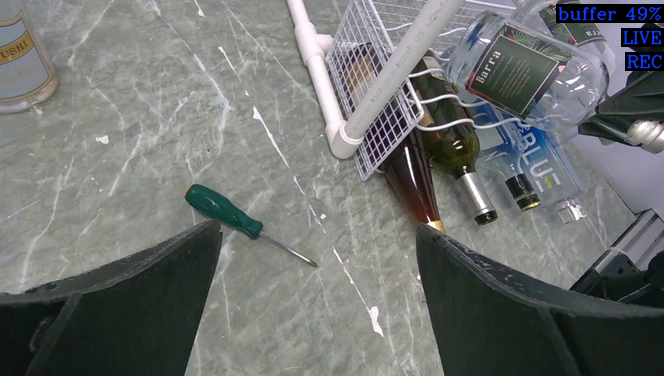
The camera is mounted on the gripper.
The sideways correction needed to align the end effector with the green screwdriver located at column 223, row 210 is 10.8 centimetres to the left.
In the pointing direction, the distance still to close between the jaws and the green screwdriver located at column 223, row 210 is 12.5 centimetres.
